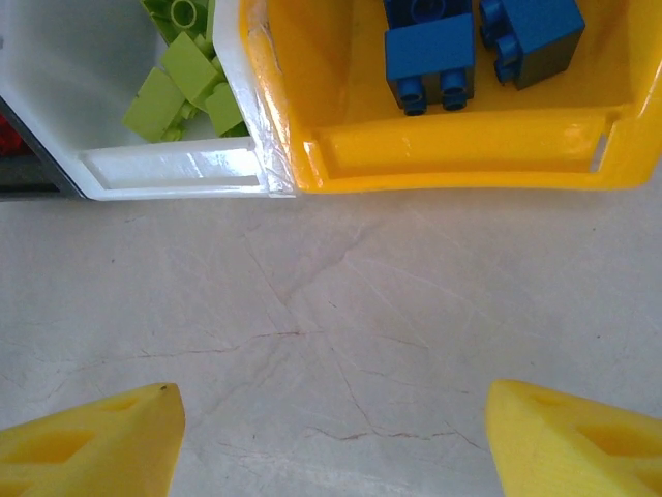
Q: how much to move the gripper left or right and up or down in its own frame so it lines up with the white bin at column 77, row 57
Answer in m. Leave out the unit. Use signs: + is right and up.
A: (-0.121, 0.070)
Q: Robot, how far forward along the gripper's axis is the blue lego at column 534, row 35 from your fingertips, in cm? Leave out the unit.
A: 8.5
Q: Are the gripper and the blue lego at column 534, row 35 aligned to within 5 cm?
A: nope
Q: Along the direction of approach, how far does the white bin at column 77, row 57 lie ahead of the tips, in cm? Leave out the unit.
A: 14.3
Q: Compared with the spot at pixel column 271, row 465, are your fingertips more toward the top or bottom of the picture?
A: top
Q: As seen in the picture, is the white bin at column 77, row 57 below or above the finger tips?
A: above
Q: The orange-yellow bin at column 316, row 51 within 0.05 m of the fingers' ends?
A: nope
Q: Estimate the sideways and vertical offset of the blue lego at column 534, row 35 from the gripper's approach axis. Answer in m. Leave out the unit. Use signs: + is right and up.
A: (0.068, 0.077)
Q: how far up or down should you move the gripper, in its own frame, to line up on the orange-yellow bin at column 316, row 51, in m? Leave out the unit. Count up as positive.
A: 0.072
